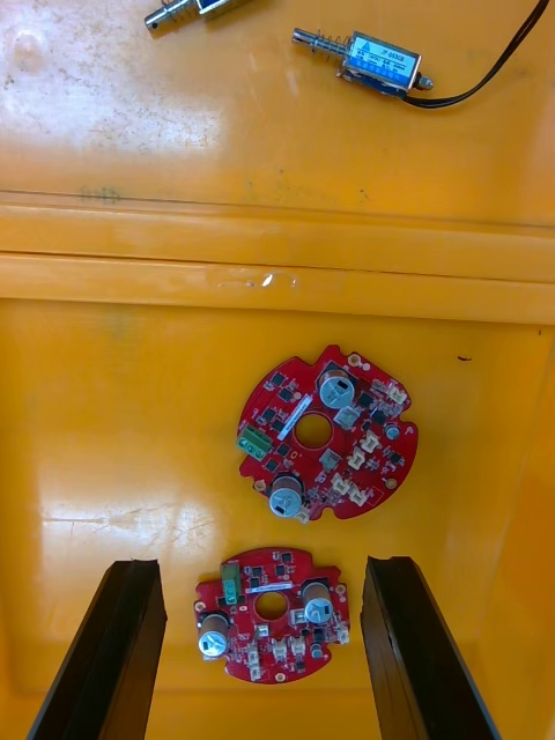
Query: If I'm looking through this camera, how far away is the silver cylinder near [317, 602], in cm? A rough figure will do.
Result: 25 cm
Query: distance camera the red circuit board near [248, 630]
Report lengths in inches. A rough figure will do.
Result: 11 in
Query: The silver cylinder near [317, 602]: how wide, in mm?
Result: 15 mm
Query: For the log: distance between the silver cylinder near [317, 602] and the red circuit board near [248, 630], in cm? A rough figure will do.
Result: 5 cm
